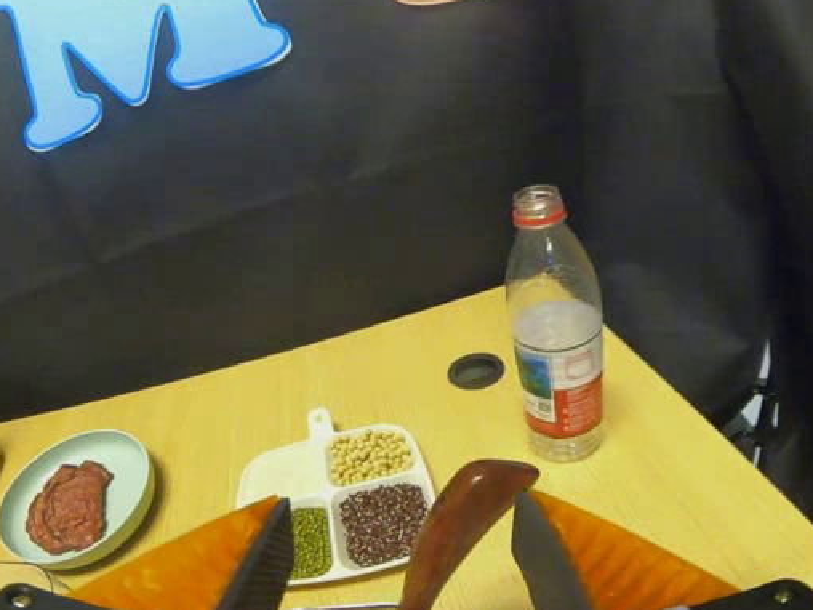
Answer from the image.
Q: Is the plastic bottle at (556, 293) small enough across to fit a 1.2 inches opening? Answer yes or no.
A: no
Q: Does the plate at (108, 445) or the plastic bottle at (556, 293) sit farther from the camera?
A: the plate
